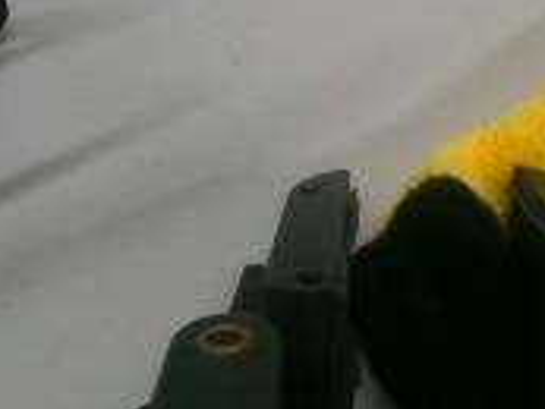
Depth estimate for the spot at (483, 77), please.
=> I'd estimate 12.9 cm.
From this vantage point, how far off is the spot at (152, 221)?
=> Depth: 11.4 cm.
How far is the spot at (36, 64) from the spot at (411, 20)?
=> I'd say 6.9 cm.
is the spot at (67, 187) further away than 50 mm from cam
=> Yes.
